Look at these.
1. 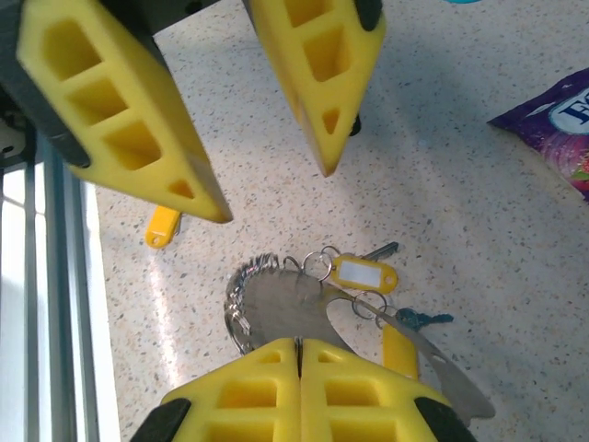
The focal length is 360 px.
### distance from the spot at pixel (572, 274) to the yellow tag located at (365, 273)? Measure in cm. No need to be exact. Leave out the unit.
14

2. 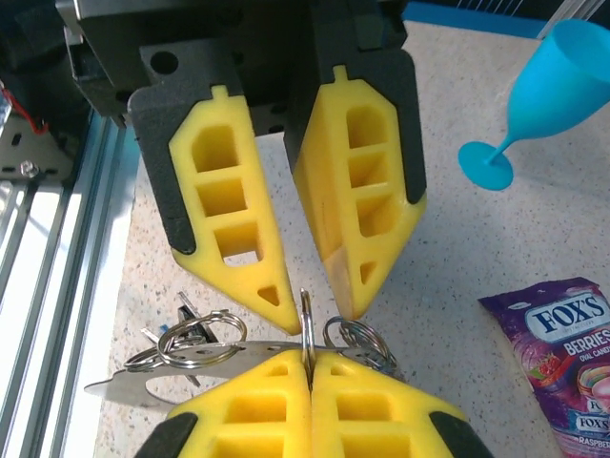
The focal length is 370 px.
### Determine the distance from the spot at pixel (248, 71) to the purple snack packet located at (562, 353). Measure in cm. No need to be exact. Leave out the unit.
37

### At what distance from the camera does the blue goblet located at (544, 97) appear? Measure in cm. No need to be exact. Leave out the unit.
34

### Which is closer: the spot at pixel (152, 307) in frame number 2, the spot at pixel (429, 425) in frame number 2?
spot at pixel (429, 425) in frame number 2

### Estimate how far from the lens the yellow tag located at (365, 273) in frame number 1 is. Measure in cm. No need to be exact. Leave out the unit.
26

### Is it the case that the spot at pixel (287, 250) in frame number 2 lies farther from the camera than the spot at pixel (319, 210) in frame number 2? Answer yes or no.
yes

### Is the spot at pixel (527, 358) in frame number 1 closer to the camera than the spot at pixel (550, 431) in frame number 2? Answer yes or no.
yes

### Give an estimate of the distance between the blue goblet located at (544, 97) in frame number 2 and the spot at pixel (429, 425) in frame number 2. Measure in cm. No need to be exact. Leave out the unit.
37

